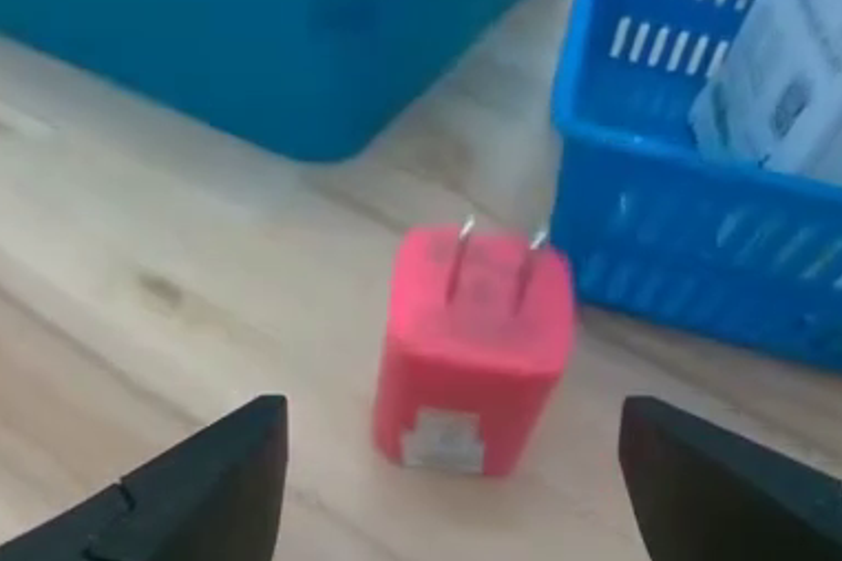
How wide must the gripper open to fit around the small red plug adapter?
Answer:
around 32 mm
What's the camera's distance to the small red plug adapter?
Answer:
around 127 mm
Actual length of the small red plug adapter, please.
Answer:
around 50 mm
